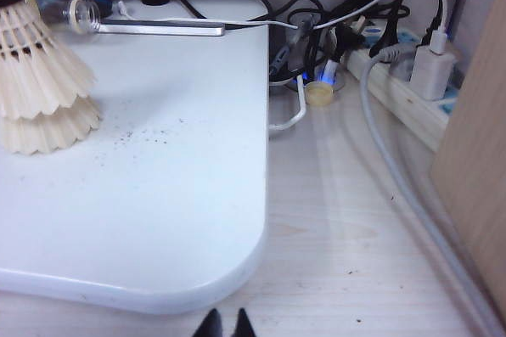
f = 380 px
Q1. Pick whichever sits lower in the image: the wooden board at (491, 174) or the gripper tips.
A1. the gripper tips

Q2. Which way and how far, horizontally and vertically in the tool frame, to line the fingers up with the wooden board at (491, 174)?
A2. 0.142 metres right; 0.047 metres down

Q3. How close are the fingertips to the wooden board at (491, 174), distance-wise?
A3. about 0.203 metres

